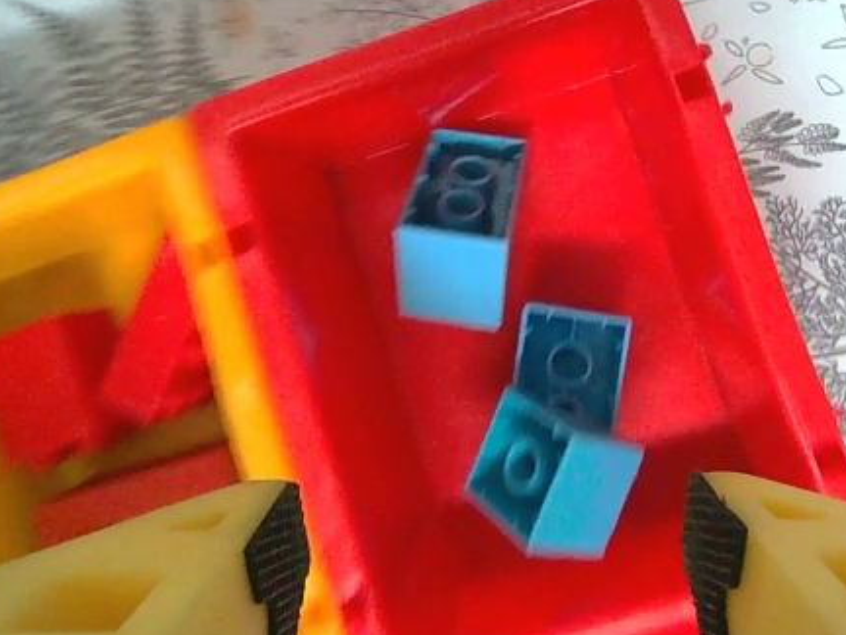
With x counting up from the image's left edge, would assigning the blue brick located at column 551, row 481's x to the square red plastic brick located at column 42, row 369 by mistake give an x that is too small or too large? too large
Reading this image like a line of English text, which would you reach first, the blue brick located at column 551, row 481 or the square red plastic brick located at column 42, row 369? the square red plastic brick
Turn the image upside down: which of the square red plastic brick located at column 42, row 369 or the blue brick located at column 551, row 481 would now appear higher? the blue brick
